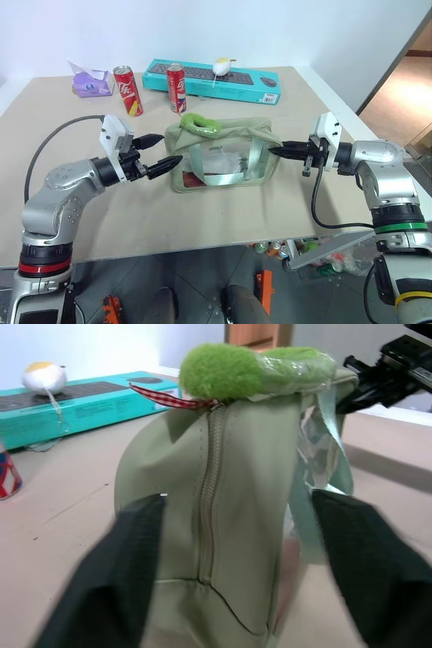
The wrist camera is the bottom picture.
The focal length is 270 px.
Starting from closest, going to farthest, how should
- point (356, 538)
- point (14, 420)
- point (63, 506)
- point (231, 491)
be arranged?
1. point (356, 538)
2. point (231, 491)
3. point (63, 506)
4. point (14, 420)

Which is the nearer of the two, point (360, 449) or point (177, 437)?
point (177, 437)

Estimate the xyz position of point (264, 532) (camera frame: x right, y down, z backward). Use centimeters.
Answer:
(2.0, 1.9, -10.8)

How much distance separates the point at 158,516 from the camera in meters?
0.10

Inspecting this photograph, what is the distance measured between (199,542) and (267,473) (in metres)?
0.05

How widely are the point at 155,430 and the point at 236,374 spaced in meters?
0.05

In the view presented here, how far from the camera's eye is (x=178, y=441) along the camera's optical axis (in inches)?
4.64

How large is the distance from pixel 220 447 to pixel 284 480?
2.9cm

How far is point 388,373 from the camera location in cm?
26.8

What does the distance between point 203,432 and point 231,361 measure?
0.099 ft

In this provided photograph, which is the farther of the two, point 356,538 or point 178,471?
point 178,471

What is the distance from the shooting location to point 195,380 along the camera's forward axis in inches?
4.21

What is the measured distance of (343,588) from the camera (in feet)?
0.26

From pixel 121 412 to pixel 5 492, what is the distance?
22.7 cm

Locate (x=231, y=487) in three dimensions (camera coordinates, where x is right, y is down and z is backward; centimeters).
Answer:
(0.6, 0.1, -11.2)

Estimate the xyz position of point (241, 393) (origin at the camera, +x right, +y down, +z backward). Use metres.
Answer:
(0.010, -0.039, -0.112)

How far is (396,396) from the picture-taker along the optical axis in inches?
10.88

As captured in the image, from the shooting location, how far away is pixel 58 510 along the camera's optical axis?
0.29 m

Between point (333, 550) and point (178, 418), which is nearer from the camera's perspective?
point (333, 550)

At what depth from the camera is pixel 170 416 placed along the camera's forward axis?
129 mm

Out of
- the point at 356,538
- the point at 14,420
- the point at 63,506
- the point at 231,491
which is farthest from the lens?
the point at 14,420

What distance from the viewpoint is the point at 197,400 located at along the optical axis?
121 millimetres

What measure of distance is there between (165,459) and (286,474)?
0.170 feet
